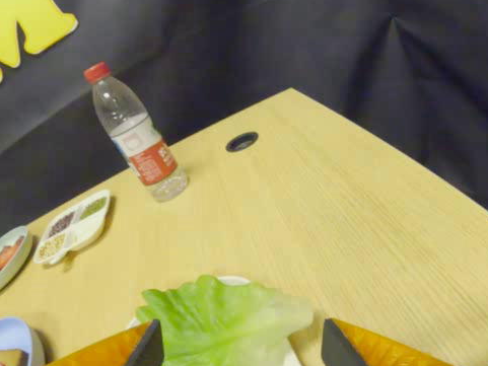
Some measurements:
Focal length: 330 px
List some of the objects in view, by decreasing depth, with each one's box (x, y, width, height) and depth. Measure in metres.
1. white divided tray: [34, 190, 78, 76], 0.465 m
2. plastic water bottle: [84, 63, 104, 139], 0.399 m

